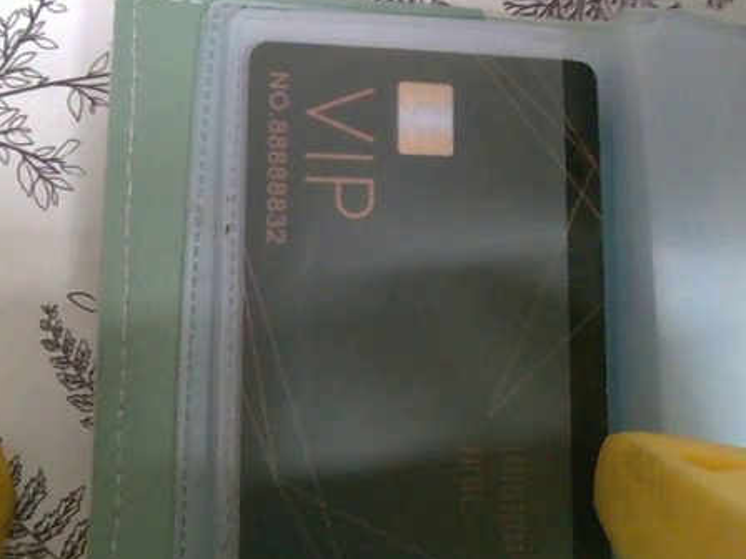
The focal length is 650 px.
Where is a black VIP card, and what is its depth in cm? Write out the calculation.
Position in the image: (427, 358)
Endpoints: (245, 331), (601, 331)
Size in pixels = 601 − 245 = 356 px
Real size ≈ 5.3 cm
Distance = focal length × real size / size in pixels = 650 × 5.3 / 356 = 9.7 cm
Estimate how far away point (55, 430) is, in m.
0.097
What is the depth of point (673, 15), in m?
0.113
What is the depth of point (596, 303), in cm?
9.7
